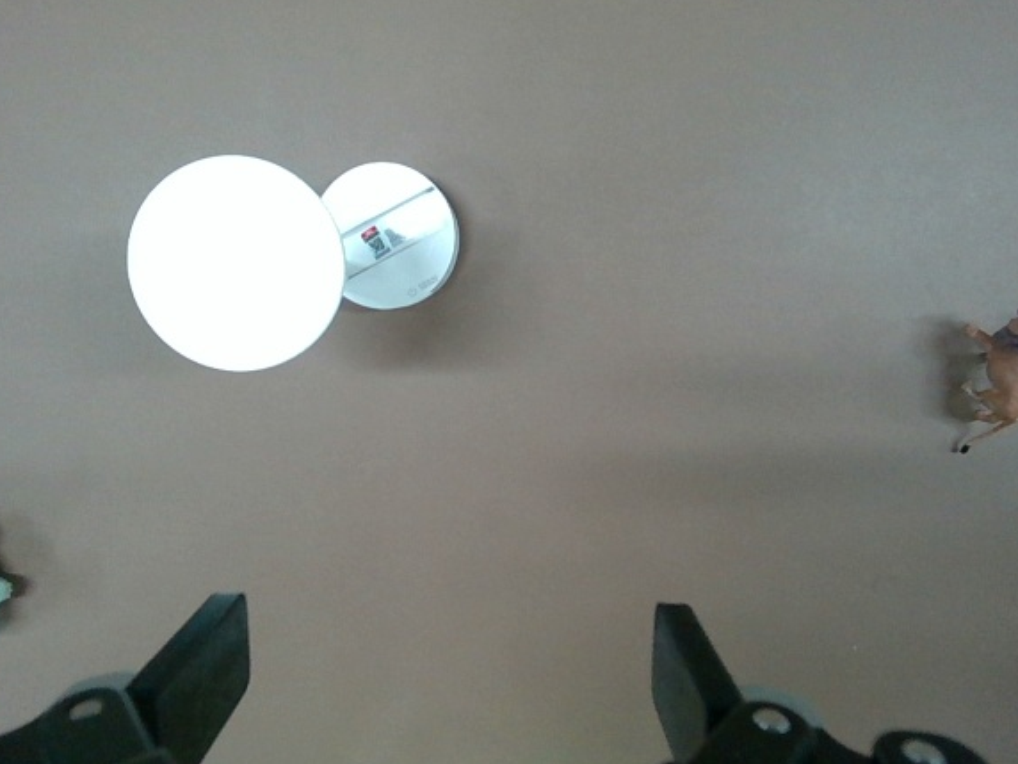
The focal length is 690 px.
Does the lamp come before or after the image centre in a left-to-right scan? before
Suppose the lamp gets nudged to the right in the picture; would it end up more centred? yes
